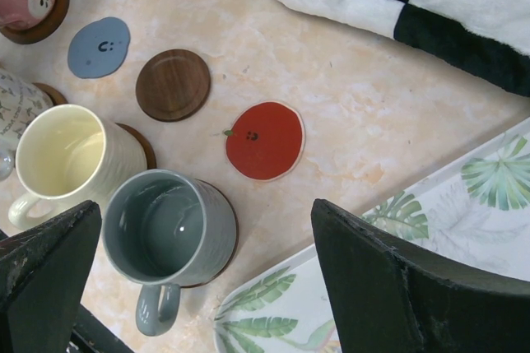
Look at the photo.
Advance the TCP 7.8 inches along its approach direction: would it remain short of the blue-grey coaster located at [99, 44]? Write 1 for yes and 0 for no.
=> 1
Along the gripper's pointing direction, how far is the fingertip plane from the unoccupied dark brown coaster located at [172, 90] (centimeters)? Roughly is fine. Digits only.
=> 24
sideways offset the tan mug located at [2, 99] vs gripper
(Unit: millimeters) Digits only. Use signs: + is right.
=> -202
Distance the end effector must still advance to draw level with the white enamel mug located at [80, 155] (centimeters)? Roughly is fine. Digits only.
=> 18
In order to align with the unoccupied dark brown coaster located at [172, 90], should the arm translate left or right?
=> left
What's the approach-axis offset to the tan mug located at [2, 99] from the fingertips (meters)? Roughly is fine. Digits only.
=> 0.18
